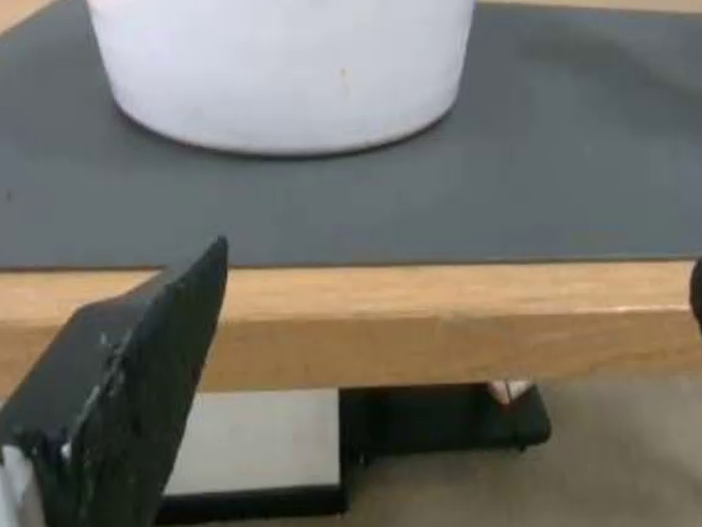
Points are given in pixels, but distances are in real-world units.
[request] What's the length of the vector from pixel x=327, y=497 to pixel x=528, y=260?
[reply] It's about 99.6 cm.
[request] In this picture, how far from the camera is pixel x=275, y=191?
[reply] Estimated at 26.9 cm.
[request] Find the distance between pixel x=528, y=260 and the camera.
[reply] It's about 23.3 cm away.
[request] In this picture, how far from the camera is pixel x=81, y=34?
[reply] Somewhere near 43.3 cm.
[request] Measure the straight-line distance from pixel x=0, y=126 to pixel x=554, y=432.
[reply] approx 124.6 cm
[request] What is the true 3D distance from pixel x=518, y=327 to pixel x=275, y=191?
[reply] They're about 11.6 cm apart.
